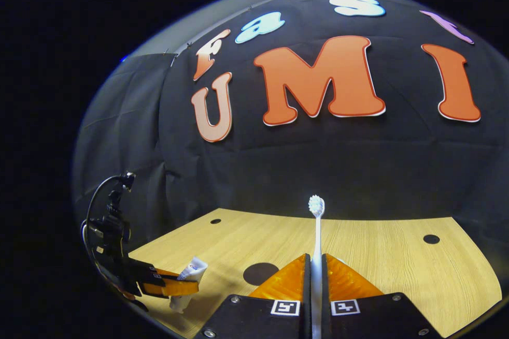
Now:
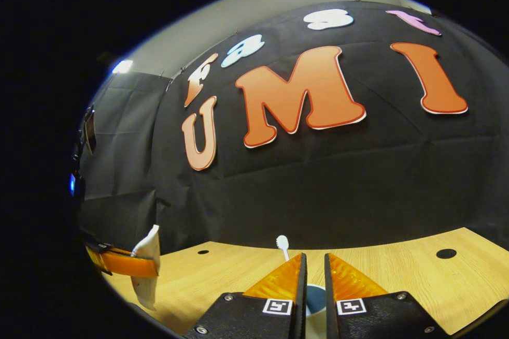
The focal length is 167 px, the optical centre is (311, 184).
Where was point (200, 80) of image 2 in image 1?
[211, 55]
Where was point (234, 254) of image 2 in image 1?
[247, 222]
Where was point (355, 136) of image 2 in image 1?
[372, 127]
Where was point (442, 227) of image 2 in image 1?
[433, 214]
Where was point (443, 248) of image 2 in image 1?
[430, 234]
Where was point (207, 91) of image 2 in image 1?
[219, 67]
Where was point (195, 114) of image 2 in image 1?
[206, 88]
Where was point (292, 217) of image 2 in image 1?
[302, 191]
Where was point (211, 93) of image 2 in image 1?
[225, 69]
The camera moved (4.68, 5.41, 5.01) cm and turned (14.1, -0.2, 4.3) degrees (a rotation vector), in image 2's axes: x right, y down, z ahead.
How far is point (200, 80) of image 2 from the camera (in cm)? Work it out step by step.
Match in image 1: (211, 55)
Lens distortion: too large to triangulate
Depth ≈ 58.7 cm
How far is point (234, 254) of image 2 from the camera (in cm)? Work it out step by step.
Match in image 1: (247, 222)
Lens distortion: too large to triangulate
Depth ≈ 54.2 cm
